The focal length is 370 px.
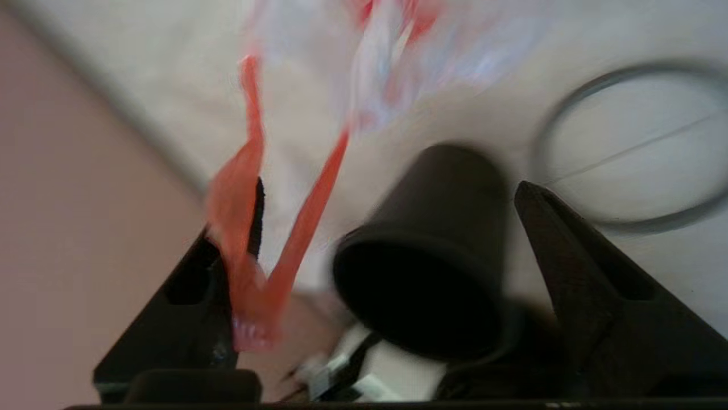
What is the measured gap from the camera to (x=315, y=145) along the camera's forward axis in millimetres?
744

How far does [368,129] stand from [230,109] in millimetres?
329

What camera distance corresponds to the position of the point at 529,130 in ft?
1.807

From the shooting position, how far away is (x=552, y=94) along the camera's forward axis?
0.507 meters

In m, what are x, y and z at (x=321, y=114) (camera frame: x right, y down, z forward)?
(-0.076, -0.176, 0.693)

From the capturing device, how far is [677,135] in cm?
47.3

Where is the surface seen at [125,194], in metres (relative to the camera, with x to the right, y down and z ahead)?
(-0.541, -0.031, 0.841)

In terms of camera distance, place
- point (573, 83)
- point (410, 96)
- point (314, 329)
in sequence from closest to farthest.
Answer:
point (573, 83), point (410, 96), point (314, 329)

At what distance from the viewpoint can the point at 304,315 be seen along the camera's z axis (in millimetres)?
1007

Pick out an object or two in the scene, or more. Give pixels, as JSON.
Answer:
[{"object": "orange handle", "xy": [245, 217]}]

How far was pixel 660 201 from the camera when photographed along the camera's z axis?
53.0 centimetres

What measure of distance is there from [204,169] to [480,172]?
705mm

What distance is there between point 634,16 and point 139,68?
933 millimetres

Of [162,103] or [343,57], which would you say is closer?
[343,57]

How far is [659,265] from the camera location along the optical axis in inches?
23.01

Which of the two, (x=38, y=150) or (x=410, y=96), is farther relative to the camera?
(x=38, y=150)

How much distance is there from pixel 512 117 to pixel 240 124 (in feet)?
1.824

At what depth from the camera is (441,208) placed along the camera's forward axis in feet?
1.491
